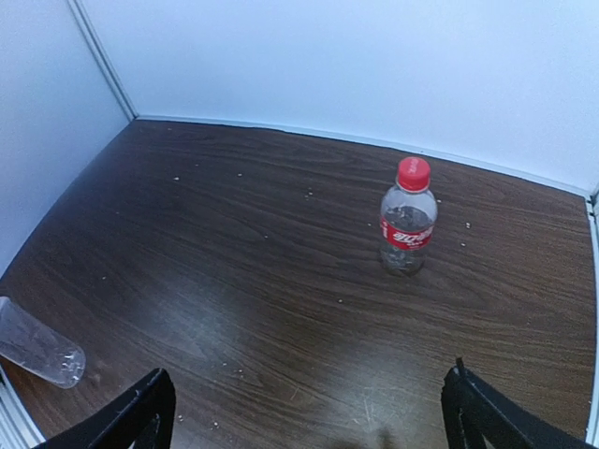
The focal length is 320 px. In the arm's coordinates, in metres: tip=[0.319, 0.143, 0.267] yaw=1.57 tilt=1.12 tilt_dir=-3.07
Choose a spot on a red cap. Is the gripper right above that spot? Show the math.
Red cap: at (414, 173)
Spot straight below the gripper: (348, 428)
Gap right in the picture ≈ 0.085 m
Gap up in the picture ≈ 0.193 m
Picture right, in the arm's axes = (cos(yaw), sin(yaw)) = (cos(1.57), sin(1.57)) = (0.001, 1.000)
Picture up, in the arm's axes = (-sin(yaw), cos(yaw)) = (-1.000, 0.001)
Move = gap right × picture right + gap up × picture up = 0.085 × (0.001, 1.000) + 0.193 × (-1.000, 0.001) = (-0.193, 0.085) m
Target = tip + move = (0.319, 0.143) + (-0.193, 0.085) = (0.126, 0.228) m
Length of the move = √((-0.193)² + 0.085²) = 0.211 m
Lined up (within 0.02 m)? 0.211 ≥ 0.02, so no
